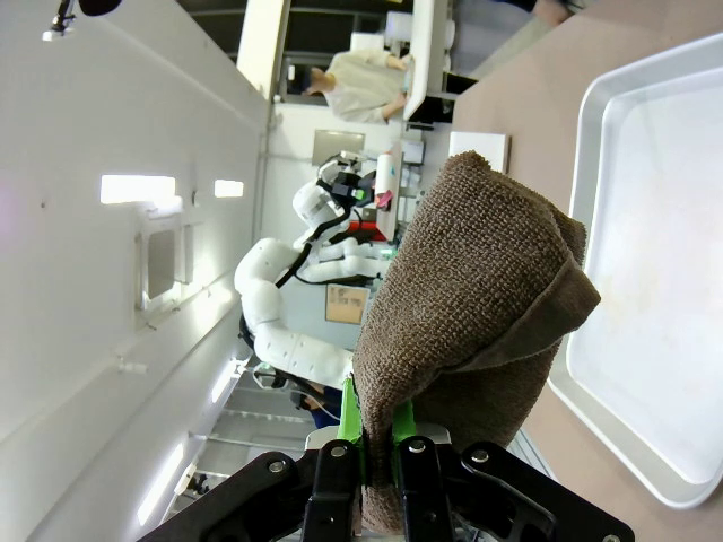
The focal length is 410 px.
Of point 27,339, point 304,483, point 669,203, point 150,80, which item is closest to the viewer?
point 304,483

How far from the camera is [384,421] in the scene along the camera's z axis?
0.370 ft

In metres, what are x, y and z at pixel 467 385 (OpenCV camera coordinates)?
(0.036, 0.036, 0.135)

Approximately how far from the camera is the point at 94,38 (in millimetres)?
1660

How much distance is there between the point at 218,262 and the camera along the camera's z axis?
4.46 m

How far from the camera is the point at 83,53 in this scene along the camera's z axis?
5.276 ft

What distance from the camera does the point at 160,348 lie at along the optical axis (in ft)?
10.22

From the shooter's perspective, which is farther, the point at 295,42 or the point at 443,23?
the point at 295,42

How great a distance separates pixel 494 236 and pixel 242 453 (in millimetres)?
4326

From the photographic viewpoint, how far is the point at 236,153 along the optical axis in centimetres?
462.8

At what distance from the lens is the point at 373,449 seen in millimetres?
113

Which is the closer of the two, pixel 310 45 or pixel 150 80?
pixel 150 80

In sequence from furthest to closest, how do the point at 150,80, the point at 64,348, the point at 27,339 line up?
the point at 150,80, the point at 64,348, the point at 27,339

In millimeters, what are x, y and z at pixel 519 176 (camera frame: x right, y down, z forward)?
(265, -173, 648)

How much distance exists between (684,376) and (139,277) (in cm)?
307.0

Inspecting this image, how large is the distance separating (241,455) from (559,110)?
13.605 feet

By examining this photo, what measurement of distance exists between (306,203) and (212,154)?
3184mm

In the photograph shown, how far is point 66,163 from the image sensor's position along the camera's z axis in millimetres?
1701

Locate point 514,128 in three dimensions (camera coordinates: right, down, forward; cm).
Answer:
(27.3, -27.0, 67.2)

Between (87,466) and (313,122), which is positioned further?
(313,122)

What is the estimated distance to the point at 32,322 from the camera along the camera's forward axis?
1.54 m

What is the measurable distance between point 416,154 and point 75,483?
517.0 centimetres

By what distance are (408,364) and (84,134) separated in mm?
2436
